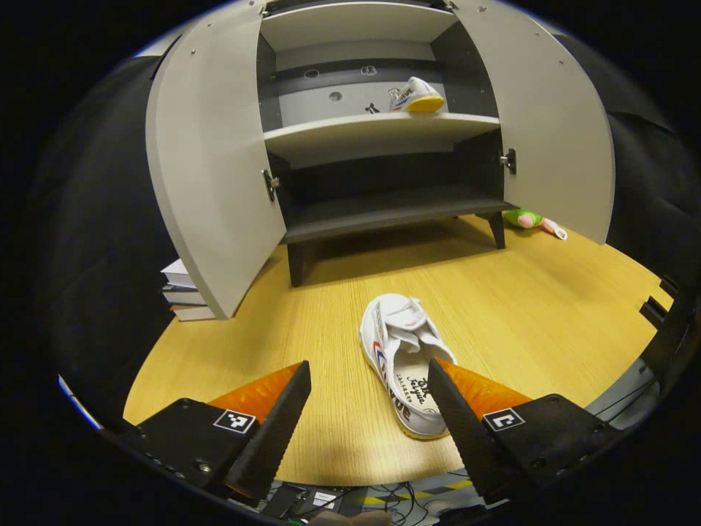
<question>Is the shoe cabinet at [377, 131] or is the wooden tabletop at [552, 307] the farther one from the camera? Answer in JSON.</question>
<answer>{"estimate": "shoe cabinet"}</answer>
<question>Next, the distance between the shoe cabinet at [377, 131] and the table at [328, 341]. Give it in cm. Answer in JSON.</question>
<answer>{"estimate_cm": 41.9}</answer>
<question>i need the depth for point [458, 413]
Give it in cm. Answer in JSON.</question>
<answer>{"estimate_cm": 8.0}</answer>
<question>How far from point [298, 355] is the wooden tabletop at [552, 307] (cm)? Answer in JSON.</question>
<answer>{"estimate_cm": 38.6}</answer>
